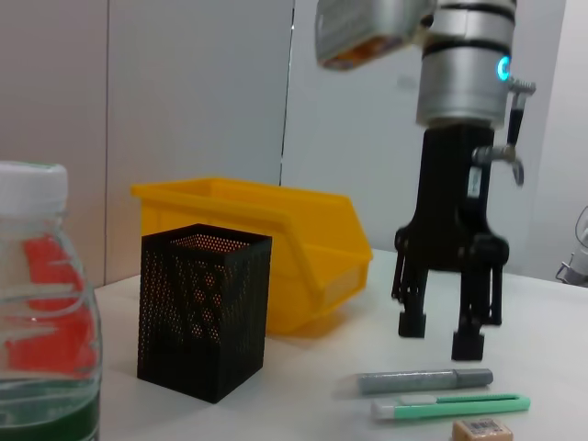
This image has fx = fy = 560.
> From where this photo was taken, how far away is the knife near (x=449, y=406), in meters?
0.399 meters
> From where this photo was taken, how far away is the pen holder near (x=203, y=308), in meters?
0.388 meters
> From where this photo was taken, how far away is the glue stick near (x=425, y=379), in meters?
0.436 meters
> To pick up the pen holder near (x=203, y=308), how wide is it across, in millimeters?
95 millimeters
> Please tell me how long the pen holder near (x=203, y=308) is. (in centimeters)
13.5 centimeters
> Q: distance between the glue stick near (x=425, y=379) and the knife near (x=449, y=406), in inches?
1.5 inches
